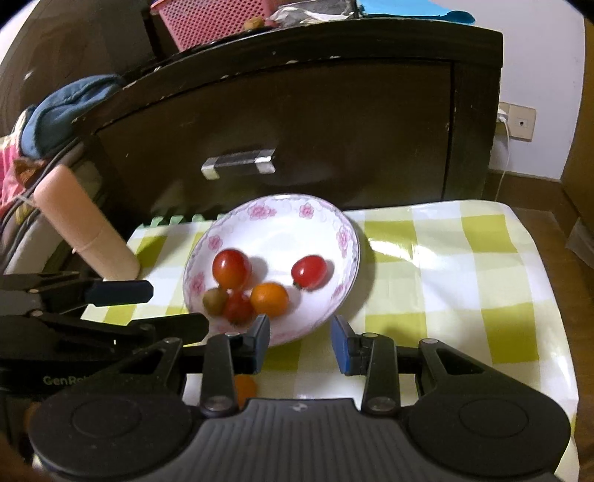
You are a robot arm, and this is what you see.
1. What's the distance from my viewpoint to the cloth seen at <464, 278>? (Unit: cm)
23.5 cm.
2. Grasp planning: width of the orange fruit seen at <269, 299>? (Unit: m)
0.035 m.
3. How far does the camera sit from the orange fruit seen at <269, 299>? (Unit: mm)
246 mm.
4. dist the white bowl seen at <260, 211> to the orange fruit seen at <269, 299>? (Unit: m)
0.129 m.
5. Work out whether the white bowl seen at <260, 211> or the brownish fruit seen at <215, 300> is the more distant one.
The white bowl.
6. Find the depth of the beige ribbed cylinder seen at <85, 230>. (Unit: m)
0.257 m.
